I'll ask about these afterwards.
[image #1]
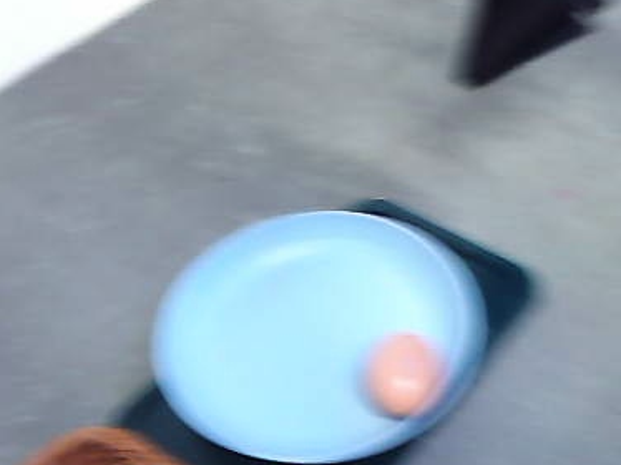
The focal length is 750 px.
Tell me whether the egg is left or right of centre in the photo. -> right
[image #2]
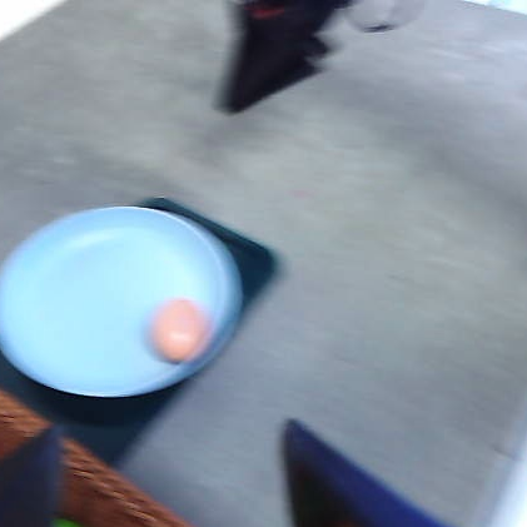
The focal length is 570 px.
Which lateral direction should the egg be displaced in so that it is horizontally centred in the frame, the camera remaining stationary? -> right
